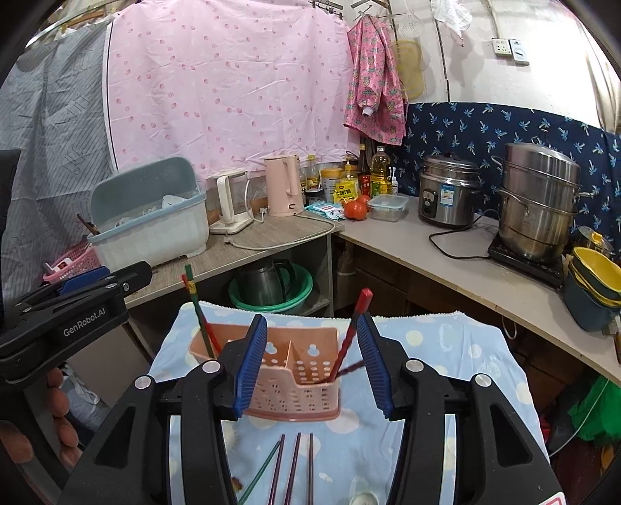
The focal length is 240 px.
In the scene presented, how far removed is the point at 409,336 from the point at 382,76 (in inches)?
45.23

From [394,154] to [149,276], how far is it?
1.359m

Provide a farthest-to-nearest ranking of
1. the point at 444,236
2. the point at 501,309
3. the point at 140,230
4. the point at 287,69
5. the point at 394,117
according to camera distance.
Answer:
1. the point at 394,117
2. the point at 287,69
3. the point at 444,236
4. the point at 140,230
5. the point at 501,309

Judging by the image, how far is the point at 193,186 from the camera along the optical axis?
71.5 cm

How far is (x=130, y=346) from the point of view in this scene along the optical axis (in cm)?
57.6

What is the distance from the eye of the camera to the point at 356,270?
1.030 metres

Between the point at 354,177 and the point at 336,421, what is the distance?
0.960m

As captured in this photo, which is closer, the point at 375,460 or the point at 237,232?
the point at 375,460

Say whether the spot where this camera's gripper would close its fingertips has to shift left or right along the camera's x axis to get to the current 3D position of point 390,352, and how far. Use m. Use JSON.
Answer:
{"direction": "right", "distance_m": 0.030}

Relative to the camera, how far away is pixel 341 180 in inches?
40.51

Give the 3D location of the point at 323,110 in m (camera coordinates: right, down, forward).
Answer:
(0.057, -0.768, 1.055)

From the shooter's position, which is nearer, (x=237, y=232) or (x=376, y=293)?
(x=237, y=232)

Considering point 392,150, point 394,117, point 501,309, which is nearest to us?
point 501,309

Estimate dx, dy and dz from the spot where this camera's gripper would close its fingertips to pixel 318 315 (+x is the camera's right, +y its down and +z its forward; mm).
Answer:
(25, 199, 910)

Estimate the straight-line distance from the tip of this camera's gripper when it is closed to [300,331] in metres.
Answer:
0.172

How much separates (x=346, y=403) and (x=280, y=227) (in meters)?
0.656

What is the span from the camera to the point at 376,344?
0.093 metres

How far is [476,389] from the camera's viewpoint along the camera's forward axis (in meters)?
0.058

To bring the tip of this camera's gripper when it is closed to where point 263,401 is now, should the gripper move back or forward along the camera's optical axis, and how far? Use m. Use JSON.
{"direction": "forward", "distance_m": 0.156}

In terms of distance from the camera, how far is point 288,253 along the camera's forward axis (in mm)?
1036

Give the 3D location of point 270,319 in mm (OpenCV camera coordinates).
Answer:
(-90, 124, 503)

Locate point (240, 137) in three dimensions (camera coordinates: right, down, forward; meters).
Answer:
(-0.295, -0.506, 0.864)

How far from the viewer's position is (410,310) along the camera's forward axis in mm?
849

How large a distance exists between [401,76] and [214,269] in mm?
1328

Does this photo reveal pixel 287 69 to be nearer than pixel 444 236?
No

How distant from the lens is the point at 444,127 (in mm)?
870

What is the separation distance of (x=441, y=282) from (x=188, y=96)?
1.043 meters
